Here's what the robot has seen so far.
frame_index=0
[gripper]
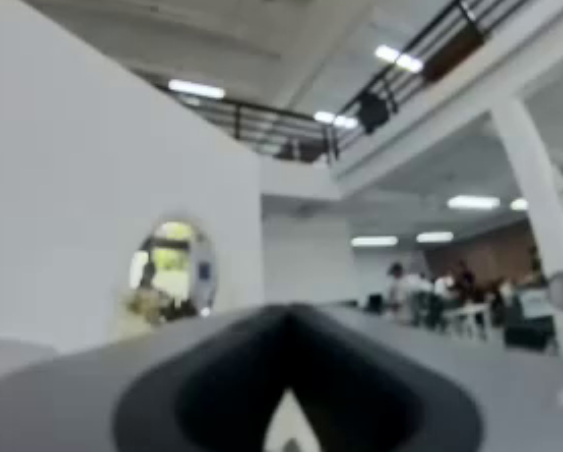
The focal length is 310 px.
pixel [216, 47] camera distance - 5.32 m
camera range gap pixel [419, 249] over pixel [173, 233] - 5.58 m
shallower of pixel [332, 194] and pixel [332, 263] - Pixel [332, 194]
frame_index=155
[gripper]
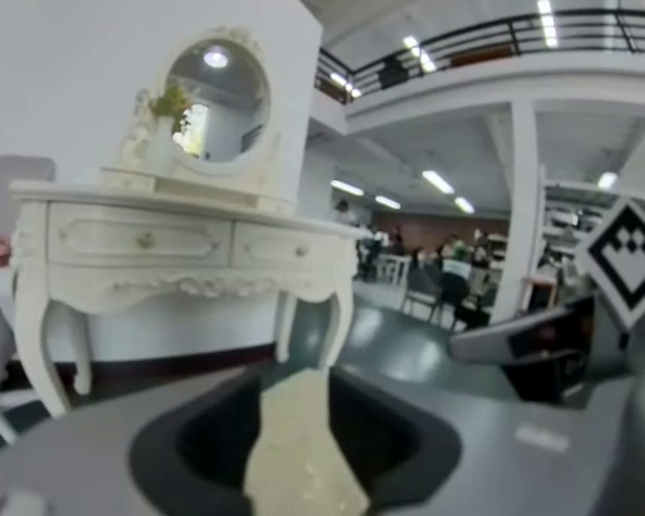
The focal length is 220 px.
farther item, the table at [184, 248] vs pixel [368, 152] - Pixel [368, 152]
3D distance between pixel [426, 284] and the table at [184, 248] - 2.82 m
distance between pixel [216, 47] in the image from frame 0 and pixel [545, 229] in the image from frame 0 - 5.93 m
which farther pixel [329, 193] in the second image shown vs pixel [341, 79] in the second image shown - Pixel [329, 193] in the second image shown
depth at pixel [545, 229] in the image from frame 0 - 1.80 m
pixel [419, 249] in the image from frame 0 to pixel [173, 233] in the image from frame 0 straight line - 6.80 m
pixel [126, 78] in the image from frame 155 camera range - 0.48 m
